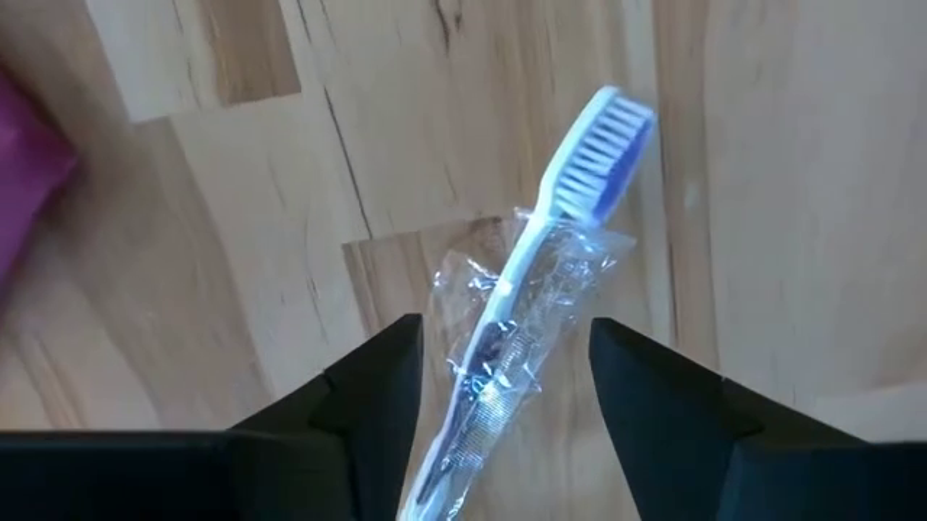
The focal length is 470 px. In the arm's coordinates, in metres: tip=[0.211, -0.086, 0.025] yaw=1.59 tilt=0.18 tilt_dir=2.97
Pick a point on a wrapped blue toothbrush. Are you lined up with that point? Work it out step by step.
Wrapped blue toothbrush: at (539, 275)
Where the gripper would land: (499, 318)
Offset right in the image ≈ 0.011 m
Offset up in the image ≈ 0.012 m
Image right, in the arm's axes = (cos(yaw), sin(yaw)) = (cos(1.59), sin(1.59)) = (-0.019, 1.000)
Image up, in the arm's axes = (-sin(yaw), cos(yaw)) = (-1.000, -0.019)
Move = offset right * image right + offset up * image up = 0.011 * (-0.019, 1.000) + 0.012 * (-1.000, -0.019) = (-0.012, 0.011) m
Goal = tip + move = (0.211, -0.086) + (-0.012, 0.011) = (0.199, -0.075) m
Length of the move = sqrt((-0.012)^2 + 0.011^2) = 0.016 m
Lined up (within 0.02 m)? 0.016 < 0.02, so yes
